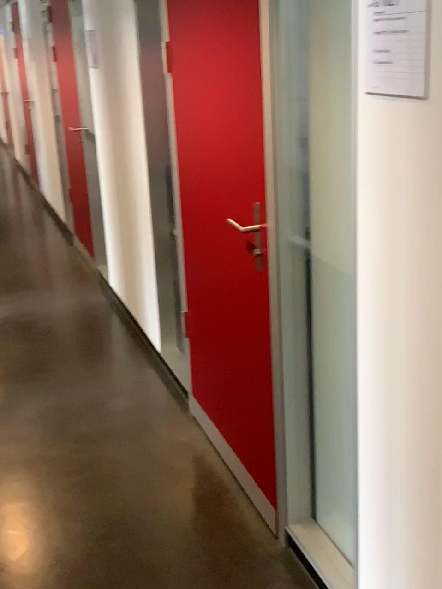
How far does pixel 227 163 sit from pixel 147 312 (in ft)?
5.68

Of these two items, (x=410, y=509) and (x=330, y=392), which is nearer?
(x=410, y=509)

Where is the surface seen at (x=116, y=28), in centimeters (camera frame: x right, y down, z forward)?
(-53, -135, 368)

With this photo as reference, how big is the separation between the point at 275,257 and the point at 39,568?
1.25 m

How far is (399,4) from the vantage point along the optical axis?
53.7 inches

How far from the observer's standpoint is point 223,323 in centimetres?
276

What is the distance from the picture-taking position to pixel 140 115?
3692mm

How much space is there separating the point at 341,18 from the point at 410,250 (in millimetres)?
709

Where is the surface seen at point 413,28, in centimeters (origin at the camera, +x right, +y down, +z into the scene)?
(36, -50, 134)

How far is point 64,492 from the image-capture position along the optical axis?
2.85 metres

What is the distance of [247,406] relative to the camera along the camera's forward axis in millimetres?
2671

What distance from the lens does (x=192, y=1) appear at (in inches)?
101

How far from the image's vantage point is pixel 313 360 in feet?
7.35

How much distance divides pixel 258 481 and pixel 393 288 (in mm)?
1325

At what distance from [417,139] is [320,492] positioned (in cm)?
134

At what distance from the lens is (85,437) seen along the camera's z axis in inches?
127

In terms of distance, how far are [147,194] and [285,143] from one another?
1.82 metres

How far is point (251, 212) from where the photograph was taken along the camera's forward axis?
230 cm

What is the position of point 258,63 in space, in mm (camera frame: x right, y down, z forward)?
(105, -660, 2063)
